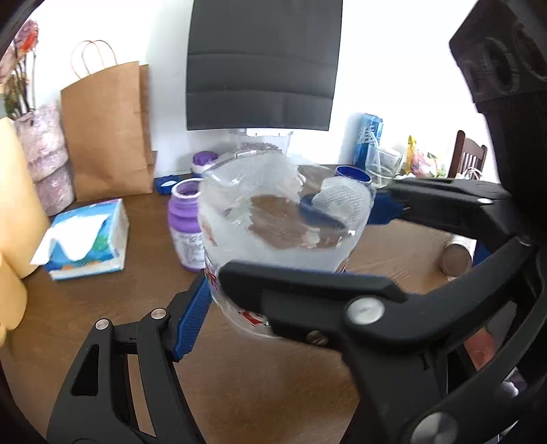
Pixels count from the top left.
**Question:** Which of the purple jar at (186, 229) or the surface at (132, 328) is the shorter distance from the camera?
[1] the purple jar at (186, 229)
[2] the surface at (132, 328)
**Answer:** 2

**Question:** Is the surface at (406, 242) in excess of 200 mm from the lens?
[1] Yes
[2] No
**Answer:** 1

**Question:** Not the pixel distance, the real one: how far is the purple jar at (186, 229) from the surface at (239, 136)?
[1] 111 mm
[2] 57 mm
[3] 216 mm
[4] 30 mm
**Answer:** 3

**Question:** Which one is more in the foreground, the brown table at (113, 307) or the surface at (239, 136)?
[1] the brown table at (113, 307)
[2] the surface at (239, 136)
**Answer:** 1

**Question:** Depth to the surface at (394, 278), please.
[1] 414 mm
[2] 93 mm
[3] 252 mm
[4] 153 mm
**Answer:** 3

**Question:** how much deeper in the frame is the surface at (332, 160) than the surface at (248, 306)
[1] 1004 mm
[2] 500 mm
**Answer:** 2

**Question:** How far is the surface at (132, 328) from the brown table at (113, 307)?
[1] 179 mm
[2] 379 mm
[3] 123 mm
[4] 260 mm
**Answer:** 1

